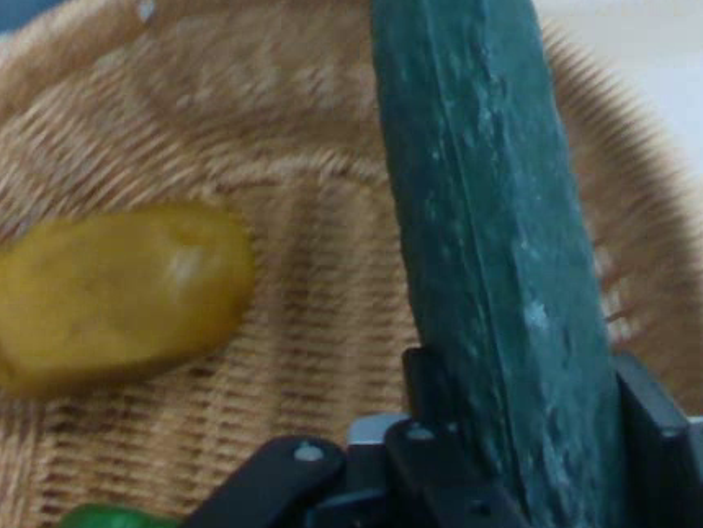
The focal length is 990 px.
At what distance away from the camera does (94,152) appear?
13.30 inches

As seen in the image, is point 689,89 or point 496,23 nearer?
point 496,23

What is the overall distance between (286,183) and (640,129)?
13.1 cm

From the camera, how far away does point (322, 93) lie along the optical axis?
0.330 metres

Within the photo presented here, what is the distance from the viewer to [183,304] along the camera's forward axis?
0.981 ft

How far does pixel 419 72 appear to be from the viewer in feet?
0.551

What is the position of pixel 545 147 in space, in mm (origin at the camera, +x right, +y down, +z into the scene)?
(33, -20, 165)

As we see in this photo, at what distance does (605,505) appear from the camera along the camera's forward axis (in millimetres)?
148

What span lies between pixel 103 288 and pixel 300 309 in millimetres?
69

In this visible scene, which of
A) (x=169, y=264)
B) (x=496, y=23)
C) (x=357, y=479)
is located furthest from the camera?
(x=169, y=264)

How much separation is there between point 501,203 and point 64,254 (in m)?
0.186

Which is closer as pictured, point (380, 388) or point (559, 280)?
point (559, 280)

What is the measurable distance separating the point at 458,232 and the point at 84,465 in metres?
0.223

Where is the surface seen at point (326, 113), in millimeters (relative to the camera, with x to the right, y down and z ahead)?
(-9, -51, 335)

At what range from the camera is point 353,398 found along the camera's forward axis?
0.329 metres

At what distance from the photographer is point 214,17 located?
310mm

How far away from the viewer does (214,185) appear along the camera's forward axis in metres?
0.350

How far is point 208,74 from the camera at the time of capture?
1.072ft

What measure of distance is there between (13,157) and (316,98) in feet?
0.329

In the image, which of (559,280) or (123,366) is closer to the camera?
(559,280)

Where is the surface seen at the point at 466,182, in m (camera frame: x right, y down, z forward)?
(0.019, -0.013, 0.159)

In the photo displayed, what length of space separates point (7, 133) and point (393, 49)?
0.606 feet

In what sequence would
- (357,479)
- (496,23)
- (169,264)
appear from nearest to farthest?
(357,479) → (496,23) → (169,264)
